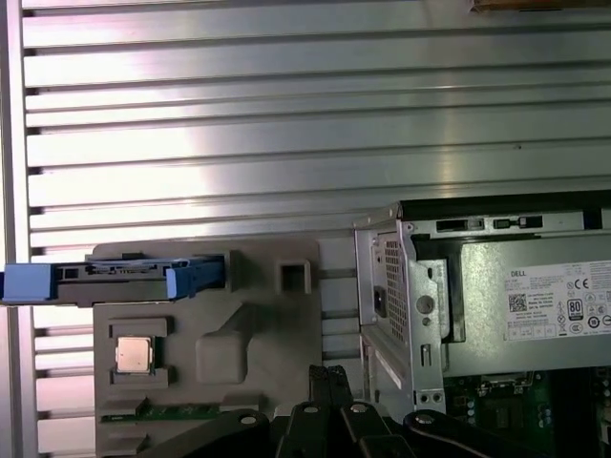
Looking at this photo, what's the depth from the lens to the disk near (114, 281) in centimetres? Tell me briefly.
About 21.5 cm.

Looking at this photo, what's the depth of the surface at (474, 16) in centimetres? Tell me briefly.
About 38.3 cm.

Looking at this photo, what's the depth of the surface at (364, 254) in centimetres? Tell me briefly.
About 36.3 cm.

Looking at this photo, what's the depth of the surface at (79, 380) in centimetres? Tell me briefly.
About 36.5 cm.

